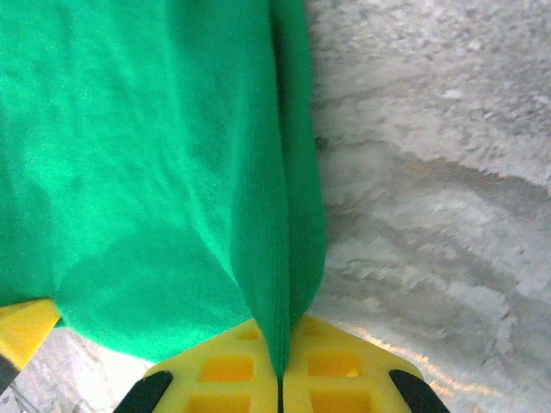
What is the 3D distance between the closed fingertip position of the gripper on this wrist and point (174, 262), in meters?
0.058

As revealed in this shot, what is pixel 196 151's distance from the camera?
102mm

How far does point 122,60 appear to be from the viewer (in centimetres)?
11.3

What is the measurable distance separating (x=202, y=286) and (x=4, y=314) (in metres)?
0.155

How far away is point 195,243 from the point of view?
0.401 ft

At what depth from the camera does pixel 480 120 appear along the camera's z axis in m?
0.067

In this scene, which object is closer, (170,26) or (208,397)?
(208,397)

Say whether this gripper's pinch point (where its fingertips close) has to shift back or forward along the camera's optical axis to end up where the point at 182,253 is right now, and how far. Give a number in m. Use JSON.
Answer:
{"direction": "forward", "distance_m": 0.035}

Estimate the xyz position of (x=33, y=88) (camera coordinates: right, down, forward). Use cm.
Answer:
(-10.9, -5.3, 14.9)

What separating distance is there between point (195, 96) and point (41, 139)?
4.25 inches

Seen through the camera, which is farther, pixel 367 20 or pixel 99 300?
pixel 99 300

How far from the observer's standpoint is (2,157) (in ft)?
0.590

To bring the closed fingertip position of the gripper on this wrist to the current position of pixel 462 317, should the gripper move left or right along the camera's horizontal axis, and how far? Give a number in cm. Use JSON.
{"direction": "right", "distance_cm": 4.4}

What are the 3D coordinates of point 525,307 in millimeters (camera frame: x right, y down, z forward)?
(54, 22, 72)

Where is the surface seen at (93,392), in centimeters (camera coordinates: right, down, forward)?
(-16.3, 16.5, 29.6)

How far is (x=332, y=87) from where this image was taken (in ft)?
0.274

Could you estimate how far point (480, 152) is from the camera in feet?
0.225

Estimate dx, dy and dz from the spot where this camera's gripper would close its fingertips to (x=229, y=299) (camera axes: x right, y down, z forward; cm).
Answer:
(-1.8, -0.2, 2.8)

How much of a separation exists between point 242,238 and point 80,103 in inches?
3.90

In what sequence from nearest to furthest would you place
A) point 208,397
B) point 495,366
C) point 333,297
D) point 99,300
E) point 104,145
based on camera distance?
point 208,397 < point 495,366 < point 333,297 < point 104,145 < point 99,300

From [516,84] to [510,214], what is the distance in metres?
0.026

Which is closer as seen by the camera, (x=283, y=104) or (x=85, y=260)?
(x=283, y=104)

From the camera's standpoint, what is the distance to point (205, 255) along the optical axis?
122 mm

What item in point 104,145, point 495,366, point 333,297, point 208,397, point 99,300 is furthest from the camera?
point 99,300

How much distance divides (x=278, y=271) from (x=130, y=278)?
0.323ft

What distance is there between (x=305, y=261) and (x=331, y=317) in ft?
0.088

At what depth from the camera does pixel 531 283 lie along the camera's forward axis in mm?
70
